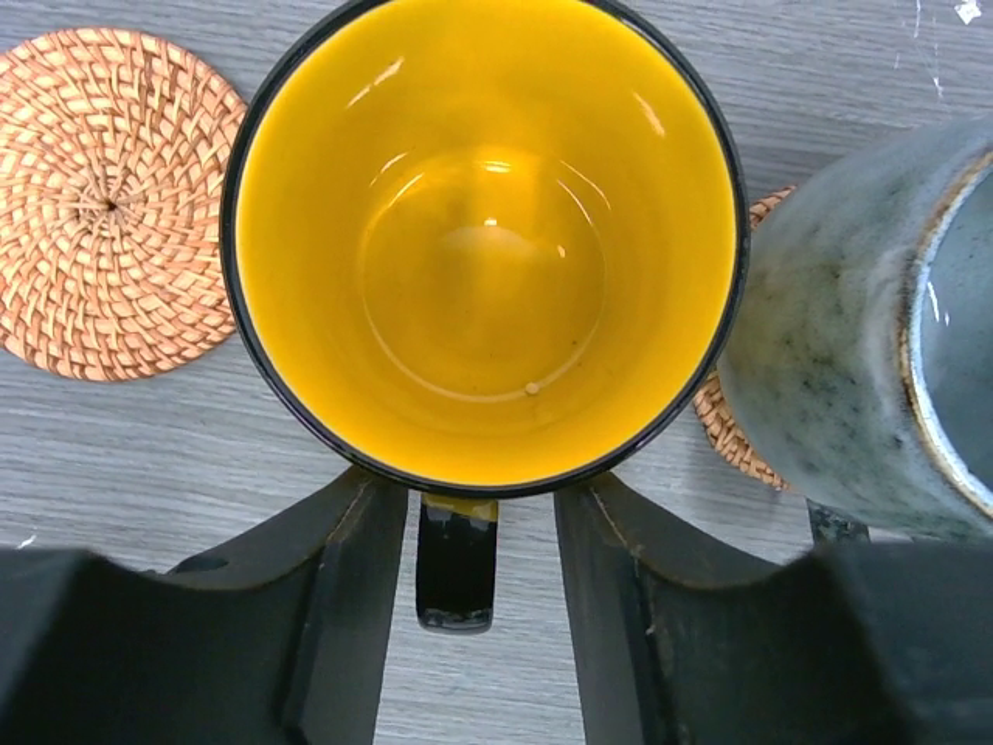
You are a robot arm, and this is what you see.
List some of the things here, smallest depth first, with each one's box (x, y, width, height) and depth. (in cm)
1. blue-gray ceramic mug: [718, 118, 275, 421]; 11.1 cm
2. round woven coaster: [0, 28, 245, 352]; 18.3 cm
3. round woven coaster: [694, 188, 99, 301]; 19.4 cm

